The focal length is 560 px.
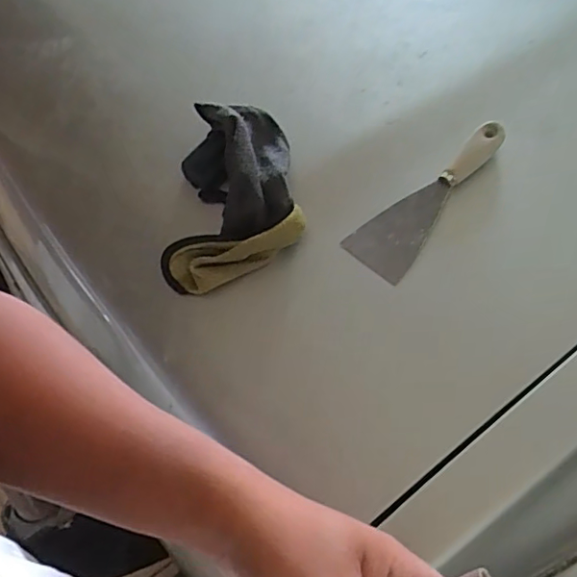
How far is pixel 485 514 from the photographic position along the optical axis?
42.8 centimetres

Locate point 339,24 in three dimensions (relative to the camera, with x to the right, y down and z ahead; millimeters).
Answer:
(74, -381, 805)

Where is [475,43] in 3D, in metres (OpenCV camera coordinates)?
(0.212, -0.278, 0.632)

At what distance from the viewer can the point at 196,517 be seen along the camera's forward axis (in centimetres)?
28.6

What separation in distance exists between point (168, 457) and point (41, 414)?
0.072 m

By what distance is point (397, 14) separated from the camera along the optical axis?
0.711m

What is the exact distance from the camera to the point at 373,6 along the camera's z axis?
0.751m

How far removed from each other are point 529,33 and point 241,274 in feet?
1.431

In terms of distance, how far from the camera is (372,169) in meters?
0.591

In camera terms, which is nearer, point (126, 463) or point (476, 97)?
point (126, 463)

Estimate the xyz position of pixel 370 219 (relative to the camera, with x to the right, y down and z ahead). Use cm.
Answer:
(8.2, -6.9, 55.6)

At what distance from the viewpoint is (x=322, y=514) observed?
28.6cm

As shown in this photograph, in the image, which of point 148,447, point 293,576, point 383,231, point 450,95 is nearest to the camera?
point 293,576

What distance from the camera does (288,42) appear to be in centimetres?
87.4

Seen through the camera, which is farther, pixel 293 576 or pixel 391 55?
pixel 391 55

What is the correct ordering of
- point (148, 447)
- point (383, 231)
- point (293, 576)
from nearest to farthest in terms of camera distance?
point (293, 576) < point (148, 447) < point (383, 231)

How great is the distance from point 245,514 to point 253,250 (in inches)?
12.02

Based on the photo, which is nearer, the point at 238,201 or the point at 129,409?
the point at 129,409

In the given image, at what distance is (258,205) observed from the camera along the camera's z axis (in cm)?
54.1

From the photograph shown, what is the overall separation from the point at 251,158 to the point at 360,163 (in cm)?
12.2

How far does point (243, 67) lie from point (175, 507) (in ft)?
2.807

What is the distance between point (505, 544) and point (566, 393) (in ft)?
0.439

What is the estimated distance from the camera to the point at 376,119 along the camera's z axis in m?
0.624
